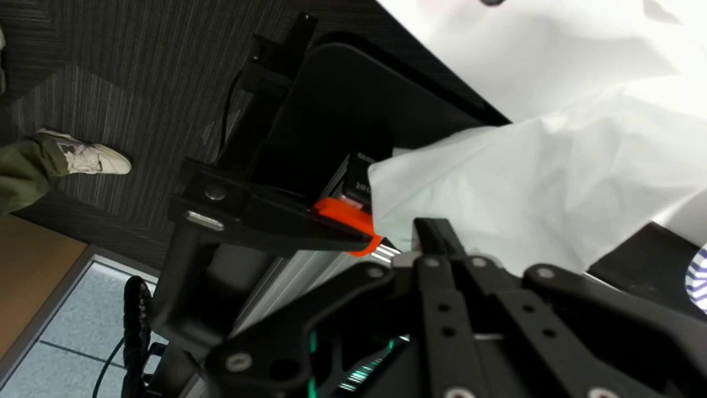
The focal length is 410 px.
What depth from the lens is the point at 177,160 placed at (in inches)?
51.98

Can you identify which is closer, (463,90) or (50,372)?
(463,90)

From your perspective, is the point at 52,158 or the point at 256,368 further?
the point at 52,158

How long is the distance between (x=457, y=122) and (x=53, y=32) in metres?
1.255

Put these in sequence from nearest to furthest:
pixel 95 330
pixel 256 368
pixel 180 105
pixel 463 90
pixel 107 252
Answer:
1. pixel 256 368
2. pixel 463 90
3. pixel 180 105
4. pixel 95 330
5. pixel 107 252

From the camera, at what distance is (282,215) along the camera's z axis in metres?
0.203

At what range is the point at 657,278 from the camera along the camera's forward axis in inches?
10.85

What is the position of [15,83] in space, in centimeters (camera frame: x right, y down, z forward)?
(-99.6, -34.2, 118.6)

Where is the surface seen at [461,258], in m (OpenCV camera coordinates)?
(0.034, 0.019, 0.132)

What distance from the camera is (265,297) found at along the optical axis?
0.299 metres

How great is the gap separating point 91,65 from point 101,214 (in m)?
0.679

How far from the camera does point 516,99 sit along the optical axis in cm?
20.4

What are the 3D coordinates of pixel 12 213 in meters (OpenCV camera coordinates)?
(-1.377, 0.054, 1.625)

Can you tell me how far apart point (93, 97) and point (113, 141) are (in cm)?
16.0

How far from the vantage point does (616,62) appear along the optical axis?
0.185m

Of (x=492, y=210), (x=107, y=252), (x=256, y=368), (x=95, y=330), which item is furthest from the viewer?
(x=107, y=252)

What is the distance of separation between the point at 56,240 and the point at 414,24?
6.372 ft

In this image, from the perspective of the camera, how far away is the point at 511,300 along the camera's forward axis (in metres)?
0.100

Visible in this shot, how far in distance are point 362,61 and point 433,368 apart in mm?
159

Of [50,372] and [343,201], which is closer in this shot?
[343,201]

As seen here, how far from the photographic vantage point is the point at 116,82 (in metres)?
1.138

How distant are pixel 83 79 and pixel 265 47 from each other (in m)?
1.127

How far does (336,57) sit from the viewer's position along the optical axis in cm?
19.9
